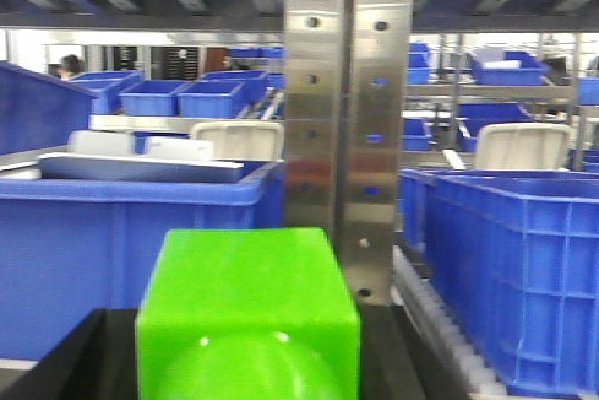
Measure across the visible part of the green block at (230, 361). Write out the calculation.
Physical size ≈ 3.1 cm
Endpoints: (137, 361), (359, 361)
Size in pixels = 359 − 137 = 222 px
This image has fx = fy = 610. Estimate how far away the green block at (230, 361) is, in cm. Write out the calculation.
Depth = focal length × physical size / size in pixels = 610 × 3.1 / 222 = 8.5 cm
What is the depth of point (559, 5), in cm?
116.6
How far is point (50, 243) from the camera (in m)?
0.48
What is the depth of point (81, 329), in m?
0.10
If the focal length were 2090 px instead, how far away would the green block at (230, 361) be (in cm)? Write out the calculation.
Depth = focal length × physical size / size in pixels = 2090 × 3.1 / 222 = 29.2 cm
